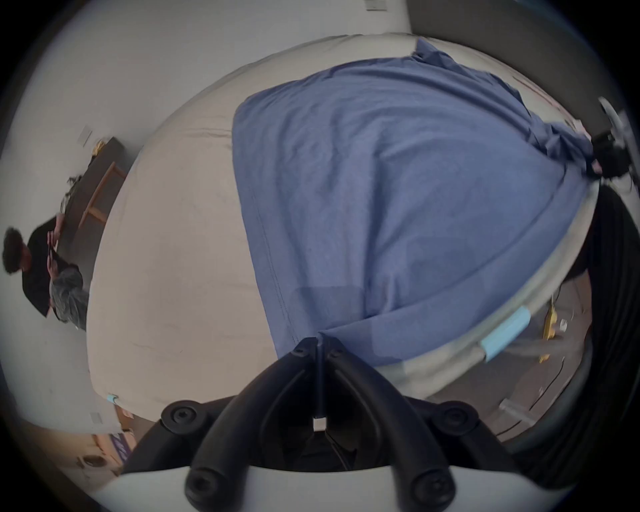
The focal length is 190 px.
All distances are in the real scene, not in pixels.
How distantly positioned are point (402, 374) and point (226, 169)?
298mm

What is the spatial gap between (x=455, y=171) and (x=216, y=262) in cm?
26.5

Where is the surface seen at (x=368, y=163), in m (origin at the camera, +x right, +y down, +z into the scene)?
(0.048, -0.092, 0.167)

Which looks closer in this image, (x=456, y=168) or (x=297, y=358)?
(x=297, y=358)

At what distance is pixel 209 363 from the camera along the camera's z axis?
0.134 metres

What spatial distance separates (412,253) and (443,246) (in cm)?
3.1

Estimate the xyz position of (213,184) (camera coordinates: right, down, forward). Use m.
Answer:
(-0.142, -0.096, 0.214)

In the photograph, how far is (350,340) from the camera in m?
0.127

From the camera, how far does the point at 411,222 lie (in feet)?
0.485

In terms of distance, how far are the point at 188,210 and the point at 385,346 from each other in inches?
10.84

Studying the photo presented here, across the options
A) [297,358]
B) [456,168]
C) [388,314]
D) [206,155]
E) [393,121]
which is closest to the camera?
[297,358]

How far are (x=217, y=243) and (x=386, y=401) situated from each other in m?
0.191

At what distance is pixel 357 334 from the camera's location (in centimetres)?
12.9

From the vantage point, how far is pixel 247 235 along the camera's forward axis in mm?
173

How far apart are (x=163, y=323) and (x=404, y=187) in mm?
296

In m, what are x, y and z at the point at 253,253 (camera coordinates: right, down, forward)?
(-0.061, -0.003, 0.165)

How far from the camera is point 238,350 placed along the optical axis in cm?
13.6

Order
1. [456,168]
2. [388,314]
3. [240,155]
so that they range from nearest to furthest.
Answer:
[388,314]
[456,168]
[240,155]

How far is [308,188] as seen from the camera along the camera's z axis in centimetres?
17.8

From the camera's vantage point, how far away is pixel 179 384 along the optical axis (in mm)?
129

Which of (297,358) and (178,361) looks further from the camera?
(178,361)

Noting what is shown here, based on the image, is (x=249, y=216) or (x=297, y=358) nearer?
(x=297, y=358)

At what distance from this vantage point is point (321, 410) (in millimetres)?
80
